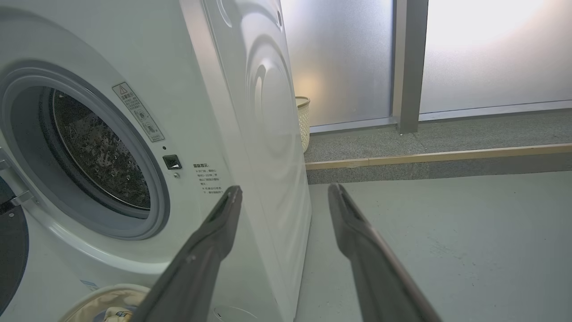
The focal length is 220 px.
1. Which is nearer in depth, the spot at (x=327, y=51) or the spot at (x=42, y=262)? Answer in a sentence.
Looking at the spot at (x=327, y=51) and the spot at (x=42, y=262), what sits nearer the lens is the spot at (x=42, y=262).
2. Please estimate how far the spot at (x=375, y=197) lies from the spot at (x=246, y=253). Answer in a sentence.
The segment joining the spot at (x=375, y=197) and the spot at (x=246, y=253) has a length of 27.8 inches.
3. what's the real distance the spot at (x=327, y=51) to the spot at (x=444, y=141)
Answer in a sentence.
In the real scene, the spot at (x=327, y=51) and the spot at (x=444, y=141) are separated by 27.5 inches, point to point.
